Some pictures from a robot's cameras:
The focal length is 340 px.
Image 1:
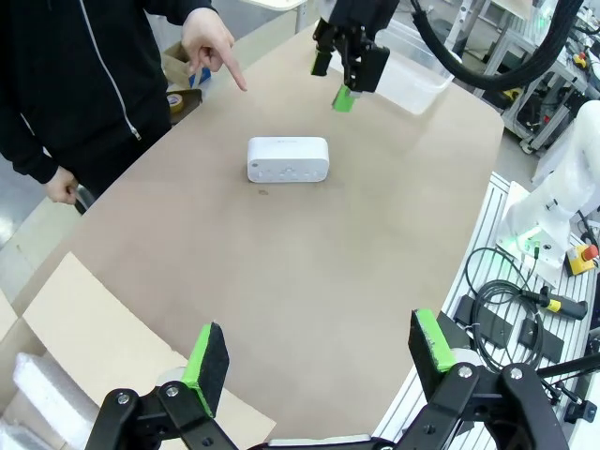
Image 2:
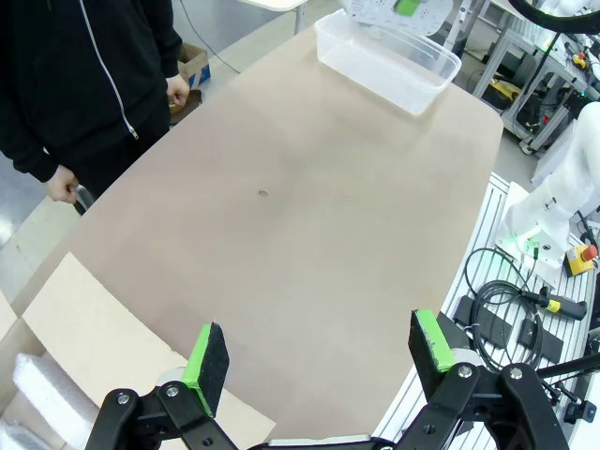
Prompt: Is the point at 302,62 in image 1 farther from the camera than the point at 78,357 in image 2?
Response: yes

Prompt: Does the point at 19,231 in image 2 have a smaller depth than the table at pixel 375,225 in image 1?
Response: no

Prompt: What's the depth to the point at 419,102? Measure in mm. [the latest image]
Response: 657 mm

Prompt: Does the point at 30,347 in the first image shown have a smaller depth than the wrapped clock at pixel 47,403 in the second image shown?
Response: no

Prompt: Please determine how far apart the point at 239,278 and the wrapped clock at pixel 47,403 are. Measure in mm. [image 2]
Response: 346 mm

